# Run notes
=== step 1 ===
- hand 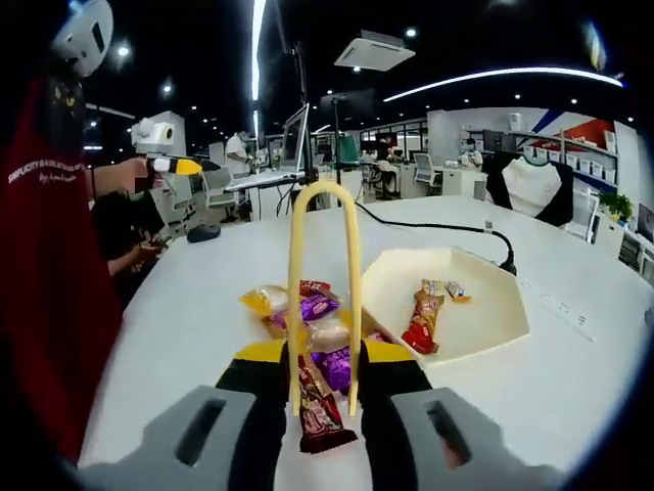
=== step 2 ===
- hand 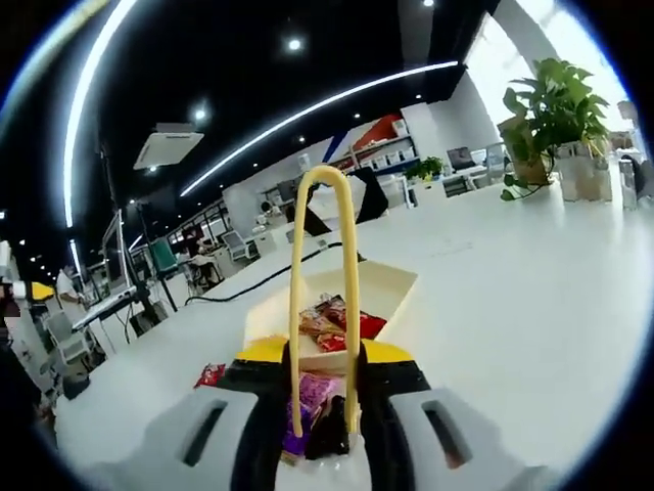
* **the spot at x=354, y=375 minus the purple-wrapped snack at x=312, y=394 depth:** -3.5 centimeters
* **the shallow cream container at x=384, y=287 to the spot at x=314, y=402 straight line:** 16.4 centimeters
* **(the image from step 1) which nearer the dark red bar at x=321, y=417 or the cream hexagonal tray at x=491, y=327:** the dark red bar
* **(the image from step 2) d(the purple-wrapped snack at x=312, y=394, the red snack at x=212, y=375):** 13.3 centimeters
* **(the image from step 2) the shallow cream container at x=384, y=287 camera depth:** 24.9 centimeters
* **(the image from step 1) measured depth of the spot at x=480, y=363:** 13.5 centimeters
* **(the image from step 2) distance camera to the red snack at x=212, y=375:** 17.8 centimeters
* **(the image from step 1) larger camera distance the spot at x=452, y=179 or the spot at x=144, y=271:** the spot at x=452, y=179
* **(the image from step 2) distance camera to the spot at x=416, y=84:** 322.4 centimeters
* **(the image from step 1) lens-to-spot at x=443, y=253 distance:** 28.6 centimeters
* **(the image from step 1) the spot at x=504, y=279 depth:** 19.8 centimeters
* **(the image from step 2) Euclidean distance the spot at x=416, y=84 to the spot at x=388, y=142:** 153.4 centimeters
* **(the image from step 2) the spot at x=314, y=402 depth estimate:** 11.5 centimeters
